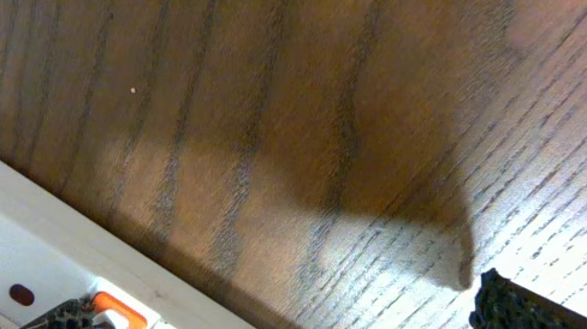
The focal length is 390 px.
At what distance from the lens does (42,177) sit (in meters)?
0.108

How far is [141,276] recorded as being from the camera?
10.3cm

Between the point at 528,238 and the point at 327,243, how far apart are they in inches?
1.91

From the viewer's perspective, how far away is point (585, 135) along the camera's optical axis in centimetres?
9.0

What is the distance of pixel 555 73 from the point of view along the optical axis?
87mm

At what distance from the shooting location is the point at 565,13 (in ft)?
0.272

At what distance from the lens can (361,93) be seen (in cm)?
9.2

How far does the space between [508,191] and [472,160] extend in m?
0.012

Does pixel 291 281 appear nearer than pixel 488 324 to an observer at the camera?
No

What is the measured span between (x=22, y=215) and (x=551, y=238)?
134 millimetres

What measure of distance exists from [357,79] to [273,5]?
0.025 metres

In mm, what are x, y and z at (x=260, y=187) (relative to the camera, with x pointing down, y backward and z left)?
(6, -102, 9)

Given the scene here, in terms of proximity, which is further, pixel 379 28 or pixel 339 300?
pixel 339 300

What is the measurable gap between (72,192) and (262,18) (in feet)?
0.240

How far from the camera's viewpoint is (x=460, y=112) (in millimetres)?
91

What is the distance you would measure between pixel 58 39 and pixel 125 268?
62 mm

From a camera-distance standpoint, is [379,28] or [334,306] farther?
[334,306]

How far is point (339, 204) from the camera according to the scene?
0.101m

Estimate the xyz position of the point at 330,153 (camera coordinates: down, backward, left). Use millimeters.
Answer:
(-3, -97, -9)

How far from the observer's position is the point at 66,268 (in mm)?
95

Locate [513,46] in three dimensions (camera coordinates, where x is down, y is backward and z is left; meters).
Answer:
(-0.025, -0.086, -0.046)
